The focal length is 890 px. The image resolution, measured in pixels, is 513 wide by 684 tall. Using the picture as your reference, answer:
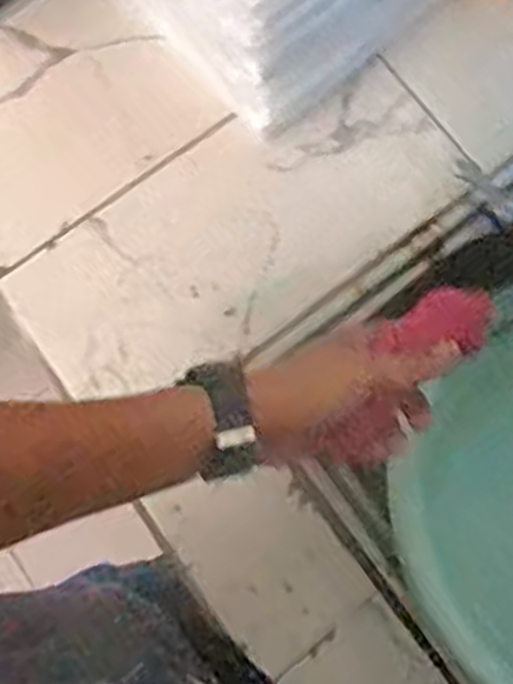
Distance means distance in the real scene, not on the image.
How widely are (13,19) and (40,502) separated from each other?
52.8 cm

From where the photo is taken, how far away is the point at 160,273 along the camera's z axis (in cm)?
80.8

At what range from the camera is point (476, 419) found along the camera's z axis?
2.440 feet

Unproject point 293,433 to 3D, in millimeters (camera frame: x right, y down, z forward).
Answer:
(25, 55, 574)

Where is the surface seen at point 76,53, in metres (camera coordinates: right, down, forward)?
(-0.173, -0.279, 0.849)

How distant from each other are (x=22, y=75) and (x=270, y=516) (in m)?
0.472

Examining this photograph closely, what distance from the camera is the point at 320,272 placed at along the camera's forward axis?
796 mm

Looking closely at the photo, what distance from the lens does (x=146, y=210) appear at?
818 mm

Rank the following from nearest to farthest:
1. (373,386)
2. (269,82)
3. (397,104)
(373,386) → (269,82) → (397,104)

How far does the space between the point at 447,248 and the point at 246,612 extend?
34.6 centimetres

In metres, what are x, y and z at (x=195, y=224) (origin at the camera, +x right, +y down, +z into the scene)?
(-0.055, -0.108, 0.811)

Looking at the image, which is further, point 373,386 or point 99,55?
point 99,55

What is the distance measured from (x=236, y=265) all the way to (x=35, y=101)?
257mm

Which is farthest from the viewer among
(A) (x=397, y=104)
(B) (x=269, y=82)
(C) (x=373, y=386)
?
(A) (x=397, y=104)

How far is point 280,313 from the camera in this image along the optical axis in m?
0.794

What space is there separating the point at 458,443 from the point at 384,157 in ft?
0.870

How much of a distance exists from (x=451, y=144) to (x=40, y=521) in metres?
0.500

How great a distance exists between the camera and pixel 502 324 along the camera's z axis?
74.2cm

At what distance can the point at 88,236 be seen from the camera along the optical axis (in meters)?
0.821

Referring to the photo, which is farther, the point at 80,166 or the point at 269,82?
the point at 80,166

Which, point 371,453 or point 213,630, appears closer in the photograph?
point 371,453

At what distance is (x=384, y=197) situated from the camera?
801 mm

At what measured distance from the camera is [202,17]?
0.693 meters
